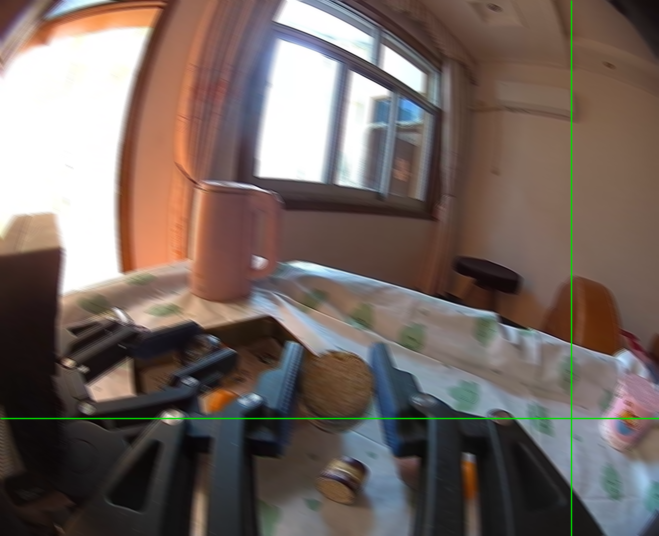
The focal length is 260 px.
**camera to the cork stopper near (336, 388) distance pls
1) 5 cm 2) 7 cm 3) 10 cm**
3) 10 cm

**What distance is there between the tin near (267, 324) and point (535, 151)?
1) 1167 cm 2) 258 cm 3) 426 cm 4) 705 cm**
2) 258 cm

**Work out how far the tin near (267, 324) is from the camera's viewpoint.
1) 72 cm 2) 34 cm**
2) 34 cm

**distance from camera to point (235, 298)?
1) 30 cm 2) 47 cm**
2) 47 cm

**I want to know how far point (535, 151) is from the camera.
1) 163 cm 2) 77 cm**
1) 163 cm

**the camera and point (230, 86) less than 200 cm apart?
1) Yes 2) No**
1) Yes

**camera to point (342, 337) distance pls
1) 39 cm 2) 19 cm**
1) 39 cm

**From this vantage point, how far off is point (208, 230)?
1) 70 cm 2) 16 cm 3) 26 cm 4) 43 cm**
4) 43 cm

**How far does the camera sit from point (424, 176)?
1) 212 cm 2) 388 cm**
1) 212 cm

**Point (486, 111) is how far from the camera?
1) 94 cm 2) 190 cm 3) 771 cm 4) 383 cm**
2) 190 cm

